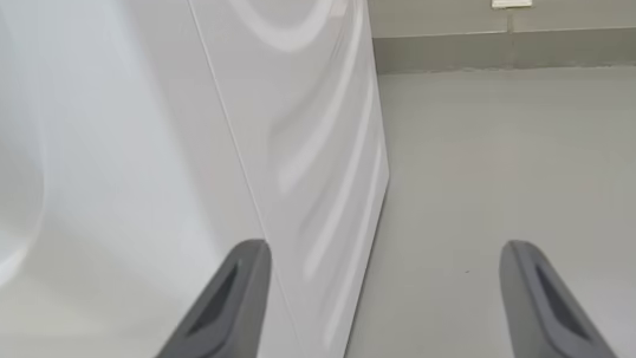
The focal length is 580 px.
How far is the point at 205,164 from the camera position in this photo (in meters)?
0.332

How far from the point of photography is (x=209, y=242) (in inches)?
13.71

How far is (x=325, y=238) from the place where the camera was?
554 millimetres

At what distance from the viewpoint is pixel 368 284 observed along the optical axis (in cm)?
71.6

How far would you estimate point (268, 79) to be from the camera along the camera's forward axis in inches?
16.53

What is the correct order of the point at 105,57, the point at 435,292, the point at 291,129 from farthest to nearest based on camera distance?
the point at 435,292
the point at 291,129
the point at 105,57

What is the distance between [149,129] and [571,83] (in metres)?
0.901

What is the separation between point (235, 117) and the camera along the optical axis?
37.0cm

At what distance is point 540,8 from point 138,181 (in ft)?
3.294

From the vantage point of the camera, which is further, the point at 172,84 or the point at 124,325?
the point at 124,325

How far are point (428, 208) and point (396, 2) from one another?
601mm

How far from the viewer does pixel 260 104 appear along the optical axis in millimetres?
407

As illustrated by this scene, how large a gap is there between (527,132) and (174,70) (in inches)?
29.01

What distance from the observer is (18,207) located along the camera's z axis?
391 mm

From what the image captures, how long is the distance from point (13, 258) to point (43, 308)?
45 millimetres

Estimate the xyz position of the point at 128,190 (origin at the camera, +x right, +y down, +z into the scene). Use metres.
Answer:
(-0.106, 0.007, 0.335)

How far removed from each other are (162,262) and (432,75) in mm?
868

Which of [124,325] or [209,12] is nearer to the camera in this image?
[209,12]

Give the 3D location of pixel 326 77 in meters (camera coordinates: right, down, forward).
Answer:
(0.008, -0.095, 0.553)

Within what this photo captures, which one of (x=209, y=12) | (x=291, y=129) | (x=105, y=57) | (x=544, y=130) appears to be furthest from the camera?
(x=544, y=130)

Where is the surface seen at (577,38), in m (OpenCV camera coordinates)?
(0.463, -0.252, 1.019)

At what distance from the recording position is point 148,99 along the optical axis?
0.293 metres

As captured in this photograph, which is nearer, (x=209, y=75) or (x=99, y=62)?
(x=99, y=62)
